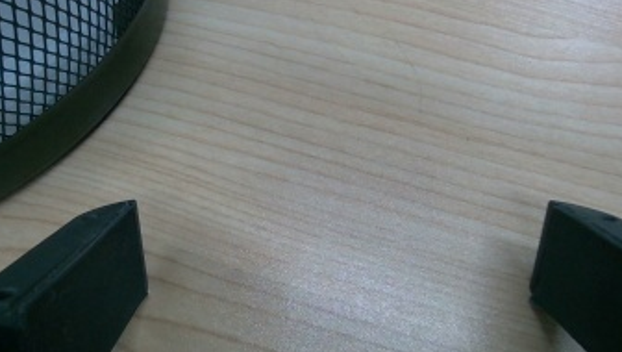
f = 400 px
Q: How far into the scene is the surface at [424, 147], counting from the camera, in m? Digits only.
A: 0.121
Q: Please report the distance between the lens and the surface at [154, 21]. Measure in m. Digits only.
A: 0.133
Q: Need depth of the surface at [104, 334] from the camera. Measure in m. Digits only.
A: 0.069
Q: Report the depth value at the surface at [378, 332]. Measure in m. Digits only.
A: 0.096
